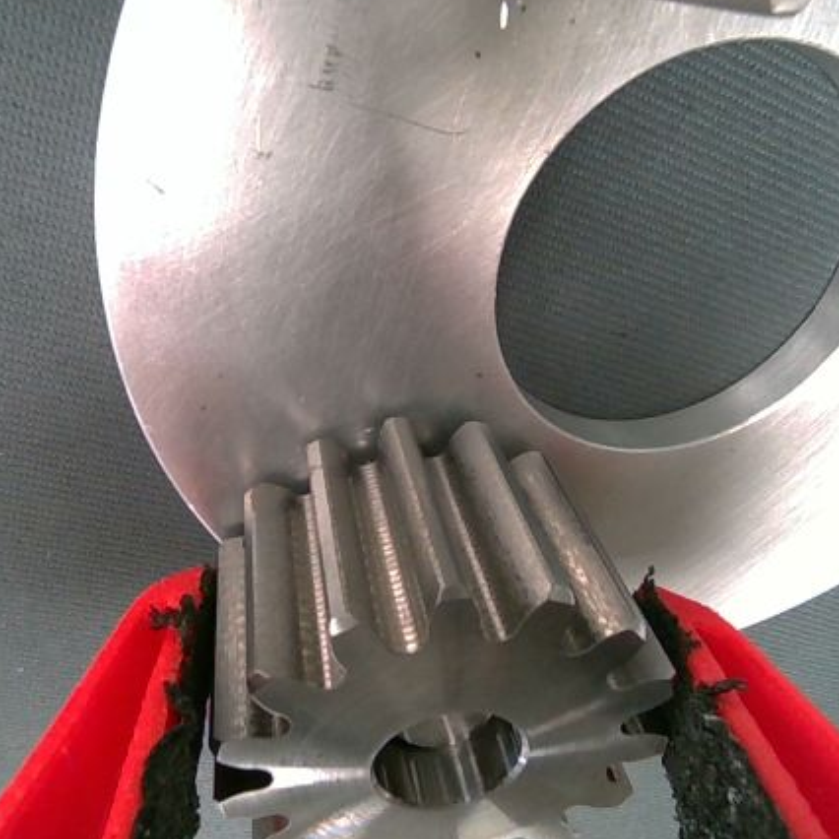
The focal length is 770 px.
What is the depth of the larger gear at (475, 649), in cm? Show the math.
Physical size ≈ 4.6 cm
Edges: (217, 649), (664, 649)
Size in pixels = 664 - 217 = 447 px
Depth = focal length · physical size / size in pixels = 770 · 4.6 / 447 = 7.9 cm
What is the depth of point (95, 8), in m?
0.076
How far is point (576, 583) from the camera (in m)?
0.076
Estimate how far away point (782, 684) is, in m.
0.073
